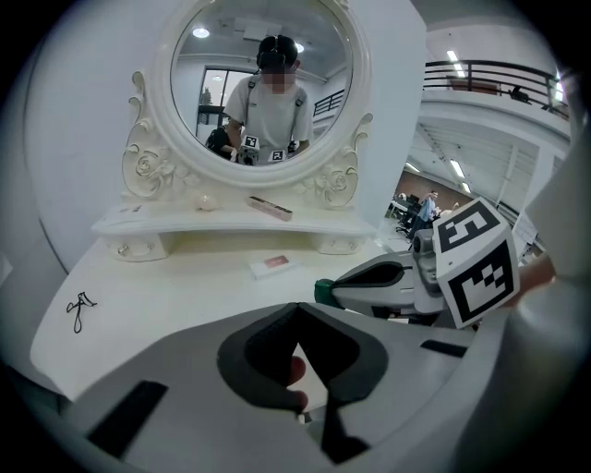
**Nearer to camera: the spot at (404,285), or the spot at (355,297)?**
The spot at (404,285)

**Judging from the image, how far is the spot at (243,236) from the spot at (355,297)?**
0.330 metres

**does the camera sit more than 0.5 metres from the spot at (316,235)
True or false?**
False

**What's the range from the camera to the spot at (340,225)?**
0.357 metres

**Need depth of the spot at (243,236) from the camera.**
0.382 metres

